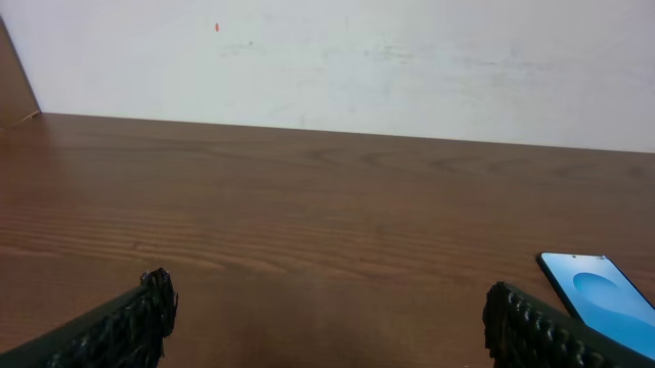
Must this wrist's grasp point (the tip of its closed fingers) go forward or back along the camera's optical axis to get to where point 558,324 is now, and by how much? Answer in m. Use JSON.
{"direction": "back", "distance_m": 0.027}

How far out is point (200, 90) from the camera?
0.59 meters

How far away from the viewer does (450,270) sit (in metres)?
0.34

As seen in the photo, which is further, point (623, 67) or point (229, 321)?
point (623, 67)

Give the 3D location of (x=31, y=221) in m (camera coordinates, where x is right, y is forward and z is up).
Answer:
(-0.331, 0.364, -0.041)

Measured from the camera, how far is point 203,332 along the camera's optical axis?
263 mm

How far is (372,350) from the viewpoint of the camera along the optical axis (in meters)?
0.26

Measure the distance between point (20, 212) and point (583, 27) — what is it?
810 mm

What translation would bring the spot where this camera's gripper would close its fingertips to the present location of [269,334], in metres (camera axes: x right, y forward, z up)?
(-0.047, 0.169, -0.086)

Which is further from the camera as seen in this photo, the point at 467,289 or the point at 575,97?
the point at 575,97

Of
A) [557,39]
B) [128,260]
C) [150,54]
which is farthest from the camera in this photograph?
[150,54]

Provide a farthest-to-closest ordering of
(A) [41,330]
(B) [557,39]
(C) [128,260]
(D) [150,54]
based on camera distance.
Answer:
(D) [150,54], (B) [557,39], (C) [128,260], (A) [41,330]

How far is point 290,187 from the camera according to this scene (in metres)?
0.45

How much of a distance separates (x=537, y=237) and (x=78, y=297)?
1.548 feet

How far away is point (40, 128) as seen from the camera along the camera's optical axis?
569 millimetres

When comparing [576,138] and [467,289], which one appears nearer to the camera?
[467,289]

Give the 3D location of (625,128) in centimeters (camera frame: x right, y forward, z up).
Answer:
(53.5, 59.5, 10.2)

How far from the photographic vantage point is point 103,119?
2.026ft

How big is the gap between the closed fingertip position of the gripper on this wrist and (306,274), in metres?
0.23

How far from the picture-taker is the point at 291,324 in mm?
273

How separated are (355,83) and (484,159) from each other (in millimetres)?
252

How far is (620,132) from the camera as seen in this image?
0.60 metres

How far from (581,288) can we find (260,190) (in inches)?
14.38

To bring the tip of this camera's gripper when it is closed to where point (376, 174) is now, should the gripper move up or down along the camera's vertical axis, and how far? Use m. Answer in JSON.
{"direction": "up", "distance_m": 0.049}

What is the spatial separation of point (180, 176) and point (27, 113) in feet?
1.32

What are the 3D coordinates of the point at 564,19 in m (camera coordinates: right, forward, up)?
(0.362, 0.508, 0.254)

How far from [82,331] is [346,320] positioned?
0.24 m
